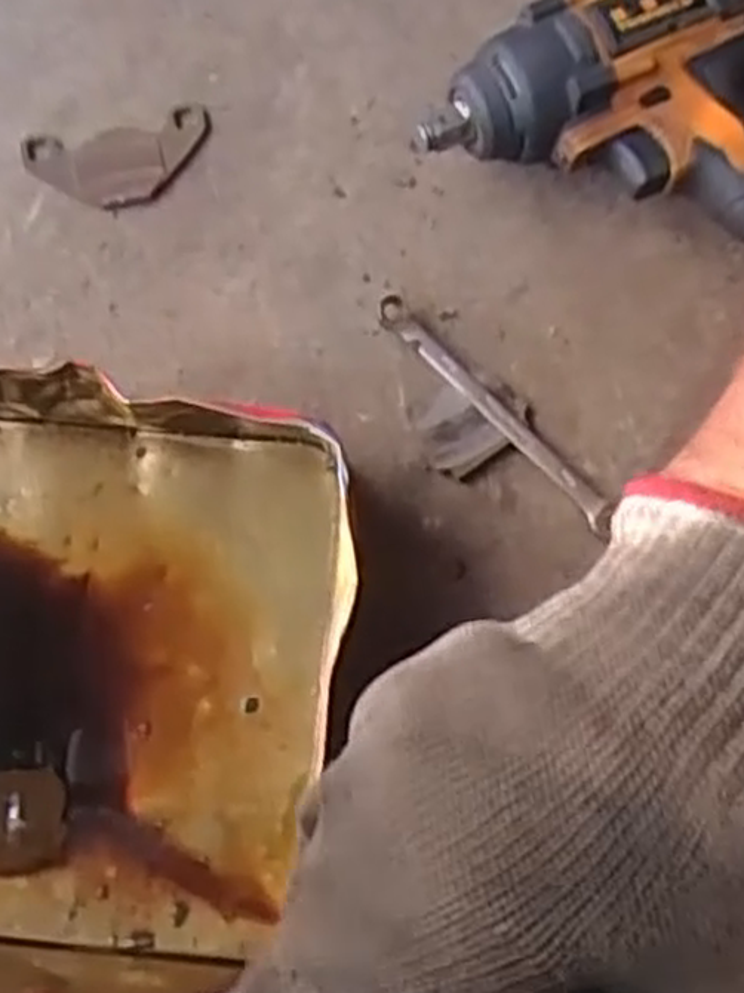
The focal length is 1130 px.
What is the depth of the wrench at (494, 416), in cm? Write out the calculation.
Opposite edges: (380, 300), (609, 525)
Physical span across the line of sight ~ 13.6 cm
Span in pixels = sqrt((609 - 380)**2 + (525 - 300)**2) = 321 px
Depth = focal length * physical span / span in pixels = 1130 * 13.6 / 321 = 47.9 cm
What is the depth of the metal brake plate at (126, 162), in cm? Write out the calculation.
Opposite edges: (24, 167), (208, 130)
Physical span across the line of sight ~ 8.5 cm
Span in pixels = sqrt((208 - 24)**2 + (167 - 130)**2) = 188 px
Depth = focal length * physical span / span in pixels = 1130 * 8.5 / 188 = 51.1 cm
